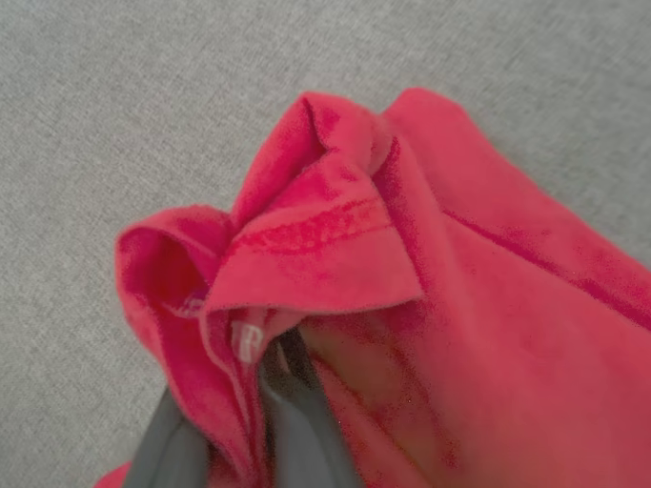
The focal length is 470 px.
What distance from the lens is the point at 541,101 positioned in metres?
0.14

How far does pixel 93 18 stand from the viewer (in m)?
0.18

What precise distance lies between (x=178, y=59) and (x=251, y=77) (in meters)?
0.03

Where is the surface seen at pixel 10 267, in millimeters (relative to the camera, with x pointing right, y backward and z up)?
(-128, -172, -10)

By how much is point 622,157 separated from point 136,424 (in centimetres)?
16.4

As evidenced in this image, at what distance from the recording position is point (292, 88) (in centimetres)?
15.8

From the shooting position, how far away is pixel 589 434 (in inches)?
4.43

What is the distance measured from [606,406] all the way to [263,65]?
13.6cm

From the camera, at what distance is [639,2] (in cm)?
14.7

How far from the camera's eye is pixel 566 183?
0.14 meters

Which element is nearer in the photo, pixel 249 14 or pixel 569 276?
pixel 569 276

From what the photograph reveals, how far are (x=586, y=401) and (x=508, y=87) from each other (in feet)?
0.28

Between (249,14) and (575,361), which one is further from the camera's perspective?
(249,14)

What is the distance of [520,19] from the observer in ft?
0.49

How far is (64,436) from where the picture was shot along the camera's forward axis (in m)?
0.16

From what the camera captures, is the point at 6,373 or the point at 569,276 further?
the point at 6,373

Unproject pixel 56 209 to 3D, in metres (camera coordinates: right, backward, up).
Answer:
(-0.105, -0.169, 0.014)

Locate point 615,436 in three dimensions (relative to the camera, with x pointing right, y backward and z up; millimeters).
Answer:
(61, -113, -41)

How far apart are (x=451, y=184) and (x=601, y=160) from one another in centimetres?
4.3

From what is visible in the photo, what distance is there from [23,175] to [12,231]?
0.02m

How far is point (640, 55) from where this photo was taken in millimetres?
143
